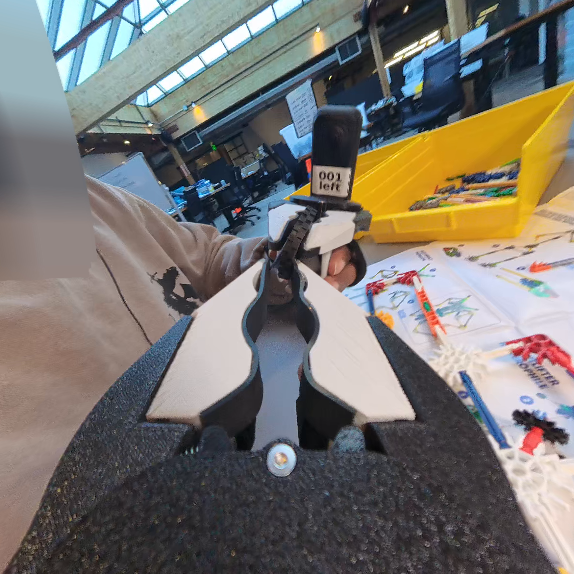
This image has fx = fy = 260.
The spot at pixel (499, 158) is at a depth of 48.5 cm.
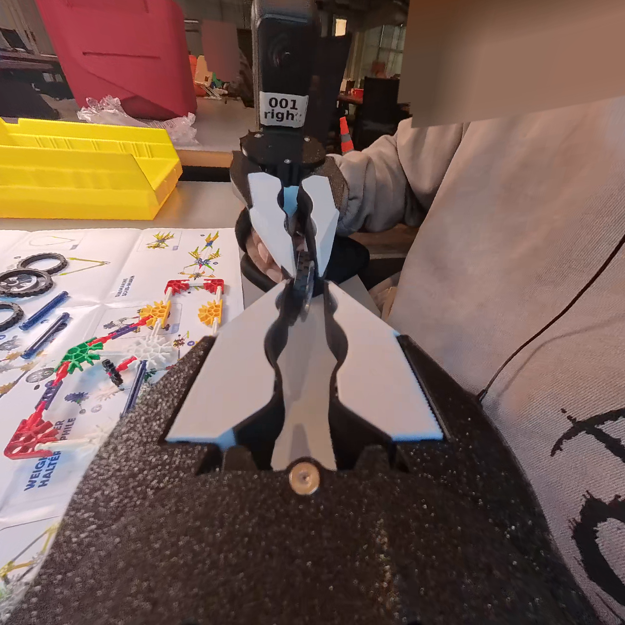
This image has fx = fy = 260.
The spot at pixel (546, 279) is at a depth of 15.8 cm.
